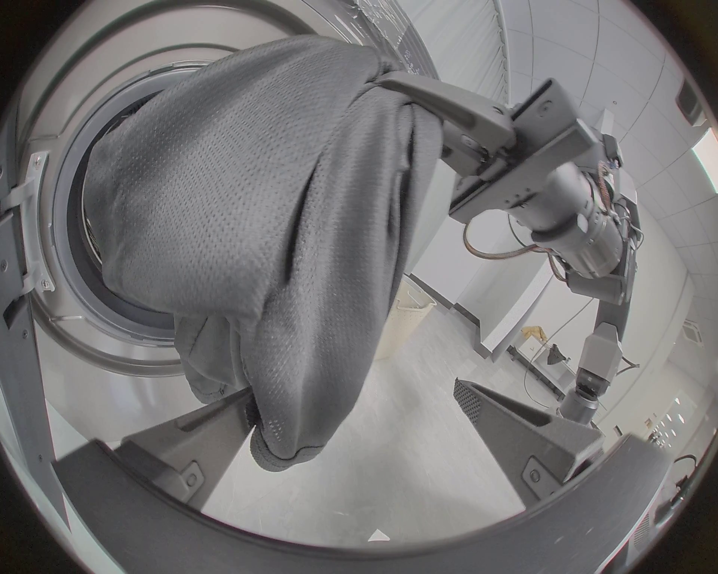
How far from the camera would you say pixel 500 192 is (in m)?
0.088

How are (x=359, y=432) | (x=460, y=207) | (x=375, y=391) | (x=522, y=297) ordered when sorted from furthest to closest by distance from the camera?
1. (x=522, y=297)
2. (x=375, y=391)
3. (x=359, y=432)
4. (x=460, y=207)

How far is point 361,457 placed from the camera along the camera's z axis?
1.460 feet

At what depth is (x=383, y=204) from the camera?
7.1 cm

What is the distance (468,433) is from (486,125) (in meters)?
1.072

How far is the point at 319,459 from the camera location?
394 mm

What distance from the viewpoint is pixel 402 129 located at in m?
0.070

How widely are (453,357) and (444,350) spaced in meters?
0.086

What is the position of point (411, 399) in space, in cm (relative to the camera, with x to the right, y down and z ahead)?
(22.2, 48.6, 74.1)

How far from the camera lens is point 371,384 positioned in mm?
721

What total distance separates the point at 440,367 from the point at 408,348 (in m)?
0.240

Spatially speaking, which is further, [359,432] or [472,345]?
[472,345]

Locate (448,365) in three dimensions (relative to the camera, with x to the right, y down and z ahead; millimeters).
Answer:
(584, 520, 1140)

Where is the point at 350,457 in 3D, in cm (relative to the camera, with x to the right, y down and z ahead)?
(-2.3, 48.2, 43.3)

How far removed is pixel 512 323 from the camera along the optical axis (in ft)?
4.643

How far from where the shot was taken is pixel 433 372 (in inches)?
39.38

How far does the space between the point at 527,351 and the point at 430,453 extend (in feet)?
7.532

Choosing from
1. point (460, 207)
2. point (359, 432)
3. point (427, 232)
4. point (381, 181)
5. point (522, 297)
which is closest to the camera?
point (381, 181)

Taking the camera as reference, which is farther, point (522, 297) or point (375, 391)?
point (522, 297)

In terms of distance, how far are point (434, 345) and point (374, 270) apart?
1390 mm

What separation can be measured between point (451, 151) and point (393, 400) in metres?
0.811

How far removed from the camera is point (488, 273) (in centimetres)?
220.9

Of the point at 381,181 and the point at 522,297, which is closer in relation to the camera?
the point at 381,181
